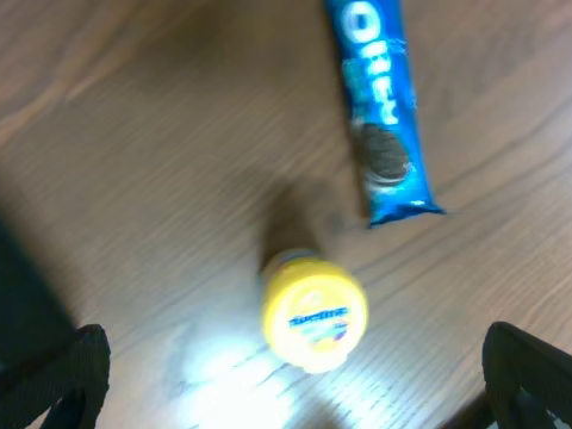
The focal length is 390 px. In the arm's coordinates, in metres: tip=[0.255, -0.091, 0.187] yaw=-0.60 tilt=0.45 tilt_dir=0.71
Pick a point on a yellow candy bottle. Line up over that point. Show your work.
Yellow candy bottle: at (314, 302)
Spot straight below the gripper: (259, 259)
Error right in the image ≈ 0.025 m
Error up in the image ≈ -0.012 m
Image right, in the arm's axes = (cos(yaw), sin(yaw)) = (cos(-0.60), sin(-0.60)) = (0.825, -0.565)
Image up, in the arm's axes = (-sin(yaw), cos(yaw)) = (0.565, 0.825)
Move = error right * image right + error up * image up = 0.025 * (0.825, -0.565) + (-0.012) * (0.565, 0.825) = (0.014, -0.024) m
Goal = tip + move = (0.255, -0.091) + (0.014, -0.024) = (0.269, -0.115) m
Distance to move = sqrt(0.014^2 + (-0.024)^2) = 0.028 m
Lined up before the move (within 0.02 m)? 0.028 >= 0.02, so no
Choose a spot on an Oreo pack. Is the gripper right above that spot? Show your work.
Oreo pack: at (367, 19)
Spot straight below the gripper: (259, 259)
Error right in the image ≈ 0.069 m
Error up in the image ≈ 0.165 m
Image right, in the arm's axes = (cos(yaw), sin(yaw)) = (cos(-0.60), sin(-0.60)) = (0.825, -0.565)
Image up, in the arm's axes = (-sin(yaw), cos(yaw)) = (0.565, 0.825)
Move = error right * image right + error up * image up = 0.069 * (0.825, -0.565) + 0.165 * (0.565, 0.825) = (0.150, 0.097) m
Goal = tip + move = (0.255, -0.091) + (0.150, 0.097) = (0.405, 0.006) m
Distance to move = sqrt(0.150^2 + 0.097^2) = 0.179 m
Lined up (within 0.02 m)? 0.179 >= 0.02, so no
